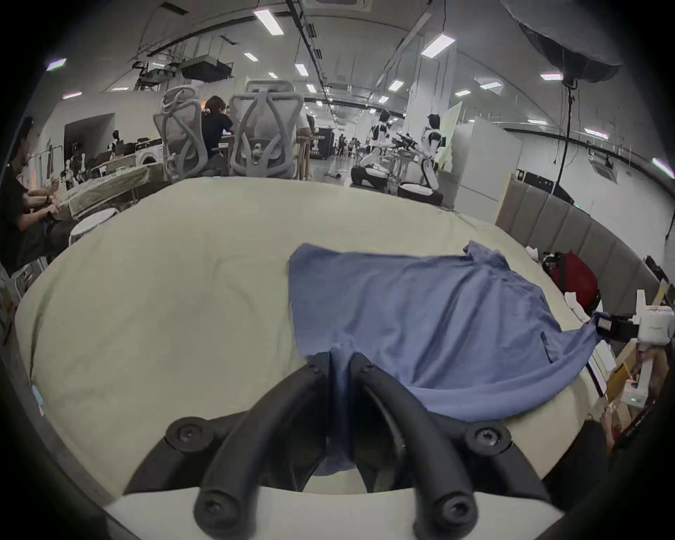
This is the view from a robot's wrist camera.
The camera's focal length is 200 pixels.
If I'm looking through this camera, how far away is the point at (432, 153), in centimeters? 235.2
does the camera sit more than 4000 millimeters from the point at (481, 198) no
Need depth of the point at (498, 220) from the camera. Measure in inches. 39.8
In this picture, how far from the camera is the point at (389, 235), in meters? 0.513
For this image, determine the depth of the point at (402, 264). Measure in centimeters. 38.3
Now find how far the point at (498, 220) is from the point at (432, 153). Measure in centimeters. 194.0
